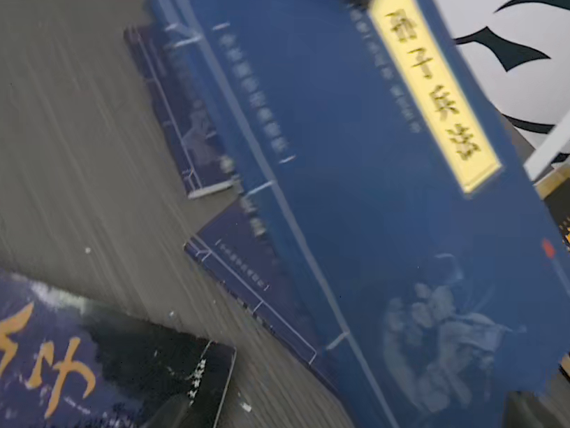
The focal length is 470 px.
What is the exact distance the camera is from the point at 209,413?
28.1 cm

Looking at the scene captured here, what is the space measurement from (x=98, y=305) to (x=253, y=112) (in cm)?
19.1

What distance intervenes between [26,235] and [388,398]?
0.272m

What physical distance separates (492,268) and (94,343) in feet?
0.717

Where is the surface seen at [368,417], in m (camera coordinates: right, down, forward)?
(0.026, 0.055, 0.146)

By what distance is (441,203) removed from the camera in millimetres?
178

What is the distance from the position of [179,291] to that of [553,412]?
283 mm

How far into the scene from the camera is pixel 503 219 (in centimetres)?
19.0

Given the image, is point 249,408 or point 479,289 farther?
point 249,408

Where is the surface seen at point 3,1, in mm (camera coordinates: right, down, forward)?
(-245, -179, 437)

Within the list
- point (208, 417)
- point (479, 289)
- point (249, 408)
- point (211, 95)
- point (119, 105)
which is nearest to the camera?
point (211, 95)

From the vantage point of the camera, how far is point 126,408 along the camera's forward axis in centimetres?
27.6

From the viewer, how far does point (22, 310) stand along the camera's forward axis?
290mm

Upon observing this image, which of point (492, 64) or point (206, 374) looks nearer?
point (206, 374)

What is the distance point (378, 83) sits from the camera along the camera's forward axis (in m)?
0.179

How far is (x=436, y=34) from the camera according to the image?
0.201m

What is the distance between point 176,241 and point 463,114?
231 mm

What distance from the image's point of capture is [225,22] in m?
0.155

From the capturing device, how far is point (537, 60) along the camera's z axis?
541mm

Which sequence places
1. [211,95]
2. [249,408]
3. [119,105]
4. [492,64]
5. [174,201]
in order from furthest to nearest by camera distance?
[492,64]
[119,105]
[174,201]
[249,408]
[211,95]

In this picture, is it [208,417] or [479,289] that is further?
[208,417]

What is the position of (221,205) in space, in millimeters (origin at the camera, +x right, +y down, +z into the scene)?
(-47, -9, 383)

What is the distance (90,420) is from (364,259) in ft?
0.601
